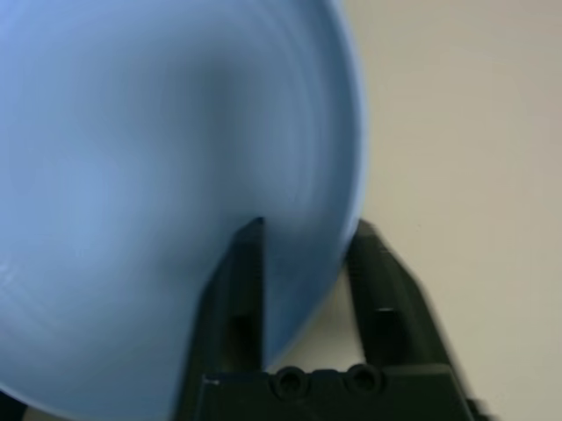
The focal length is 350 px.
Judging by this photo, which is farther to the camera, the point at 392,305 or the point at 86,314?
the point at 86,314

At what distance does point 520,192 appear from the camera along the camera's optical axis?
0.411 ft

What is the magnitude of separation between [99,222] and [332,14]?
11.1 cm

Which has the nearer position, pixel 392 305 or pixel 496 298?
pixel 392 305

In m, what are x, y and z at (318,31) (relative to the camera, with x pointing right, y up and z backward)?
(0.013, 0.057, -0.109)

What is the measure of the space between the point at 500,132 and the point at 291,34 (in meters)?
0.083

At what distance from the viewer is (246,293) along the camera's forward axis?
89mm

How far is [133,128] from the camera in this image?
0.417 feet

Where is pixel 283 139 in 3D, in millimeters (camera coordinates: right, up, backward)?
(2, 25, -121)

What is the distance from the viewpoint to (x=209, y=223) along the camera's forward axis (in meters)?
0.127

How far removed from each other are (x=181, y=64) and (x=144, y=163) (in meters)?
0.038

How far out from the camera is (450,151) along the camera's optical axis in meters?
0.128

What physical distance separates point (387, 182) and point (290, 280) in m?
0.053

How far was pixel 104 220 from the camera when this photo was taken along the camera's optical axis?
0.433ft

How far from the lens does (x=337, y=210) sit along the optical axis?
11.6 centimetres

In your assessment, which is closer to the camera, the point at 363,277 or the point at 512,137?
the point at 363,277

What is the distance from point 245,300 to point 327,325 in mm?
72

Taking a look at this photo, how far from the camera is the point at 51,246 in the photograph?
135 millimetres

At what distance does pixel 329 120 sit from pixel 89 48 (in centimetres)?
9.1

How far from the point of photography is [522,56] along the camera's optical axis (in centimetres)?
12.3

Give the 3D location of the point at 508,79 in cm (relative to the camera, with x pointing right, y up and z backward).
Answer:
(8.4, 4.7, -12.4)
